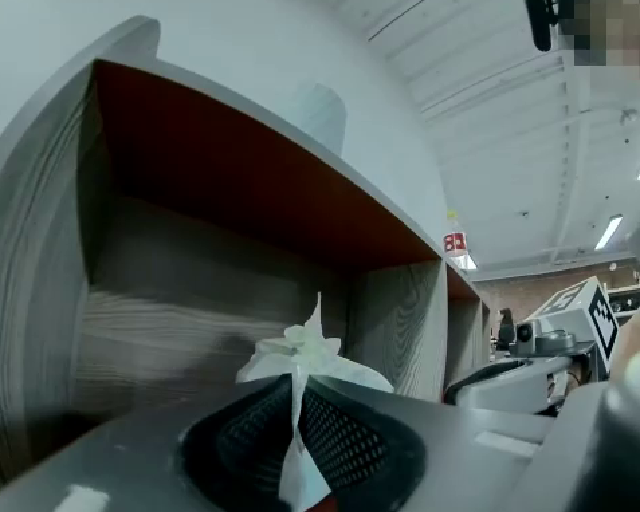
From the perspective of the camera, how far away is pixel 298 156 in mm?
102

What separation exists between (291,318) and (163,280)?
5.47 inches

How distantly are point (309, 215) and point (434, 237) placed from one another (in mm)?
612

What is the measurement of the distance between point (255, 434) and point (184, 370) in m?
0.12

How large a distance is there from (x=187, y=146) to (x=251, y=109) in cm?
4.4

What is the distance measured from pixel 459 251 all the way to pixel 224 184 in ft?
1.84

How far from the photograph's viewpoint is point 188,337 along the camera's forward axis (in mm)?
145

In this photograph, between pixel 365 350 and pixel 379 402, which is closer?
pixel 379 402

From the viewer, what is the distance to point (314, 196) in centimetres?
13.5

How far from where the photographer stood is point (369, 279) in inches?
10.99

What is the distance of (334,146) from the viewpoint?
182 millimetres

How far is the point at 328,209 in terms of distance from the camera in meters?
0.15

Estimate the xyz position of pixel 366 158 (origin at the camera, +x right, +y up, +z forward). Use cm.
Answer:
(10.4, 21.2, 42.4)

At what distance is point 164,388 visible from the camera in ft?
0.39

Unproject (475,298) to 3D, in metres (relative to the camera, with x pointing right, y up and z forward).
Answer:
(0.350, -0.086, 0.396)

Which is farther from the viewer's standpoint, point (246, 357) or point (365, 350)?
point (365, 350)

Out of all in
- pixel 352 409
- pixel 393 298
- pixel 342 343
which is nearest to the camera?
pixel 352 409

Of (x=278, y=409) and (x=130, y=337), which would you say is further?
(x=130, y=337)

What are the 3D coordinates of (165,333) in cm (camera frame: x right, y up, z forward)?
(-12.9, -6.3, 13.3)

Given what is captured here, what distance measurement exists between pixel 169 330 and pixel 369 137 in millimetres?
545

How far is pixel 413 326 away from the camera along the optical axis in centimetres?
21.1

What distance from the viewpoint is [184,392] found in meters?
0.13

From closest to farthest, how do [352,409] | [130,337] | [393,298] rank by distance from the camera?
[352,409] → [130,337] → [393,298]
